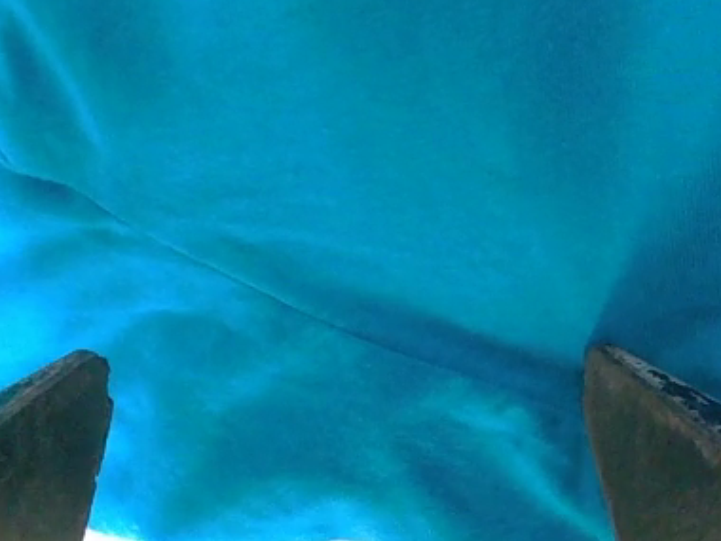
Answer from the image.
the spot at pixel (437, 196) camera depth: 0.141 m
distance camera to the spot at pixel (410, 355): 0.162 m
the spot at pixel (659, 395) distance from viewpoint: 0.117 m
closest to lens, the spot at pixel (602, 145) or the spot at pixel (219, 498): the spot at pixel (602, 145)
